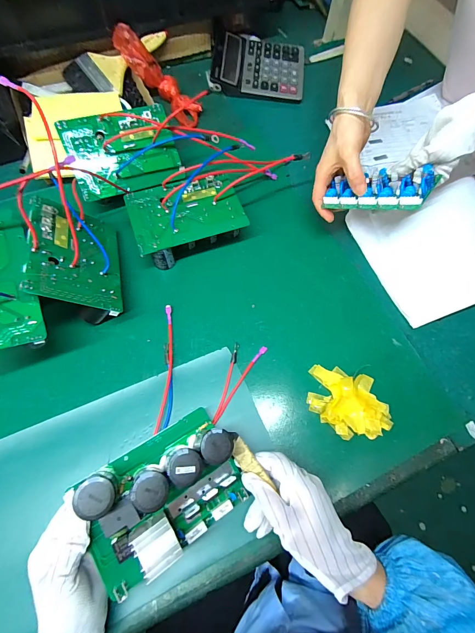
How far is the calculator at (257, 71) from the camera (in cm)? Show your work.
Endpoints: (211, 61), (304, 74)
True size ≈ 19.3 cm
Size in pixels = √((304 - 211)² + (74 - 61)²) = 94 px
Focal length ≈ 310 px
Distance from the camera = focal length × true size / size in pixels = 310 × 19.3 / 94 = 63.6 cm
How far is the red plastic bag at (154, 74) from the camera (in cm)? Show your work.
Endpoints: (112, 34), (200, 113)
True size ≈ 22.1 cm
Size in pixels = √((200 - 112)² + (113 - 34)²) = 118 px
Distance from the camera = focal length × true size / size in pixels = 310 × 22.1 / 118 = 58.1 cm
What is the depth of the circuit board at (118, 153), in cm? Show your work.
Endpoints: (62, 146), (165, 112)
True size ≈ 16.4 cm
Size in pixels = √((165 - 62)² + (146 - 112)²) = 108 px
Distance from the camera = focal length × true size / size in pixels = 310 × 16.4 / 108 = 47.1 cm
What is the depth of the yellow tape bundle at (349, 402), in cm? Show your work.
Endpoints: (308, 406), (388, 406)
True size ≈ 10.2 cm
Size in pixels = 388 - 308 = 80 px
Distance from the camera = focal length × true size / size in pixels = 310 × 10.2 / 80 = 39.5 cm
